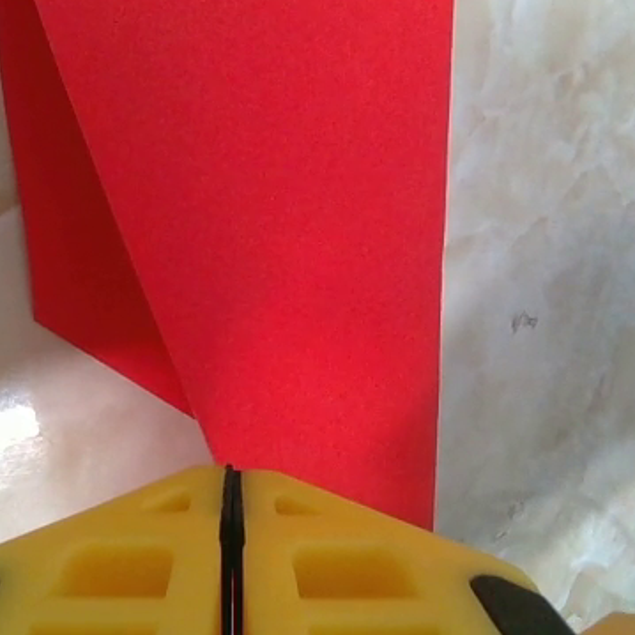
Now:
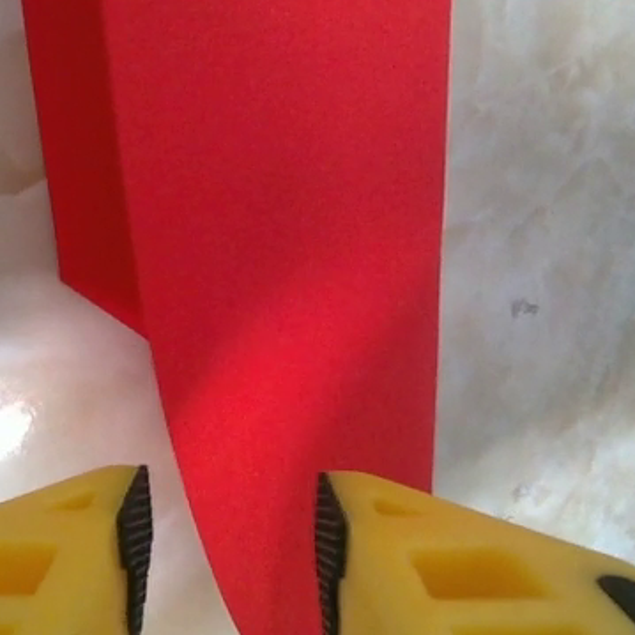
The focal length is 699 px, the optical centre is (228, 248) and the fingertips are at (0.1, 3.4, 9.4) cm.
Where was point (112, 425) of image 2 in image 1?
[101, 466]
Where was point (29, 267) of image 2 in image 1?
[6, 303]
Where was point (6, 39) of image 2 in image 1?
out of view
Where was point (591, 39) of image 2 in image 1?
[596, 43]
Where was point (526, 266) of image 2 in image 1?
[527, 278]
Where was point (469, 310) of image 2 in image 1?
[471, 324]
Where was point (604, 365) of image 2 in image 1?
[598, 374]
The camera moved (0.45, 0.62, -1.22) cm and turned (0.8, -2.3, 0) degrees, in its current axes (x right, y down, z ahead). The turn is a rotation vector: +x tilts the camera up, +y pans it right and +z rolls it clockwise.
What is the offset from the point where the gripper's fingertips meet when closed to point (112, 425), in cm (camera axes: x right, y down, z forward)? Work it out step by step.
Same point in image 1: (101, 466)
Lens distortion: small
With the camera's turn undone = (101, 466) rotated by (-0.8, 2.3, 0) degrees = (129, 475)
Disparity in y = 475 - 425 = 50 px
Pixels from centre = 475 - 248 = 227 px
Depth = (focal length × move down - pixels from centre × move ahead) / disparity = (699 × 0.62 - 227 × (-1.22)) / 50 = (433.38 - (-276.94)) / 50 = 710.32 / 50 = 14.2 cm
Right of the camera = (x - centre x) × depth / focal length = (112 - 228) × 14.2 / 699 = -2.4 cm
Down from the camera = (y - centre y) × depth / focal length = (425 - 248) × 14.2 / 699 = 3.6 cm
From the fingertips = (right, down, depth) - fingertips = (-2.4, 3.6, 14.2) - (0.1, 3.4, 9.4) = (-2.5, 0.2, 4.8) cm
Is that point where the fingertips would close? no
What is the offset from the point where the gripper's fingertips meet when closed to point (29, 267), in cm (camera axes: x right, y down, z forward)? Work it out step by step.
Same point in image 1: (6, 303)
Lens distortion: small
With the camera's turn undone = (6, 303) rotated by (-0.8, 2.3, 0) degrees = (36, 312)
Disparity in y = 312 - 267 = 45 px
Pixels from centre = 312 - 248 = 64 px
Depth = (focal length × move down - pixels from centre × move ahead) / disparity = (699 × 0.62 - 64 × (-1.22)) / 45 = (433.38 - (-78.08)) / 45 = 511.46 / 45 = 11.4 cm
Right of the camera = (x - centre x) × depth / focal length = (29 - 228) × 11.4 / 699 = -3.2 cm
Down from the camera = (y - centre y) × depth / focal length = (267 - 248) × 11.4 / 699 = 0.3 cm
From the fingertips = (right, down, depth) - fingertips = (-3.2, 0.3, 11.4) - (0.1, 3.4, 9.4) = (-3.3, -3.1, 2.0) cm
Is that point where the fingertips would close? no
